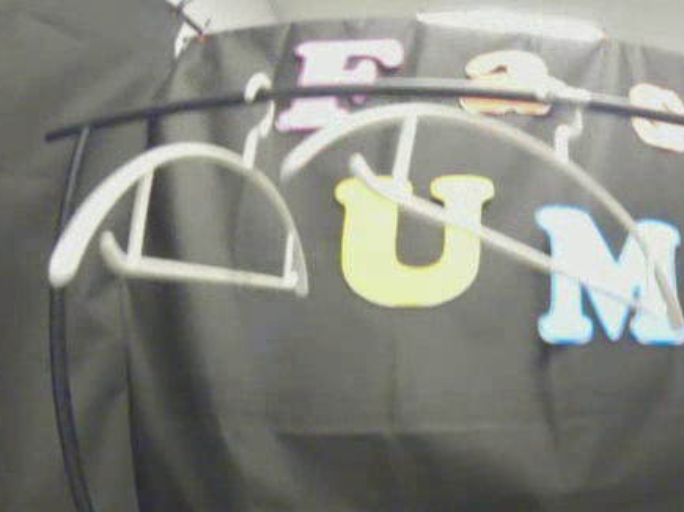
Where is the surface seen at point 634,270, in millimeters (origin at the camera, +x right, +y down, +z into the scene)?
(625, 14, 960)

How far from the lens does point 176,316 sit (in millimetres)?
1051

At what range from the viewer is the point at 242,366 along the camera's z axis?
3.307 feet

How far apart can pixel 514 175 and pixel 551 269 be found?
0.287 metres

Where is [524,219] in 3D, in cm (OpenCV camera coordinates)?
(39.0, -10.1, 105.2)

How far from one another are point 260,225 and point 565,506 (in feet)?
3.094

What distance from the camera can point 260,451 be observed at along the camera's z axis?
3.106ft

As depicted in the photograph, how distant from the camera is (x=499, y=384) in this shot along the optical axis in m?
0.916

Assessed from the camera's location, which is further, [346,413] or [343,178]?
[343,178]

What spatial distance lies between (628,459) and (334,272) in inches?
30.23

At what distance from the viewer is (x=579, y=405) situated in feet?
2.872

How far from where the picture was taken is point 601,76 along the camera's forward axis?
115.5 centimetres

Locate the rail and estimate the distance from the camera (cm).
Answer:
(397, 88), 36.6 cm

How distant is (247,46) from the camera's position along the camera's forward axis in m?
1.296

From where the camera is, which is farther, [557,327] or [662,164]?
[662,164]

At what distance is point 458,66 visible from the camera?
1.207m

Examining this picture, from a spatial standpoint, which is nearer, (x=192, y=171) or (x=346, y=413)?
(x=346, y=413)

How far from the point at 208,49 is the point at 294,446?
3.929ft
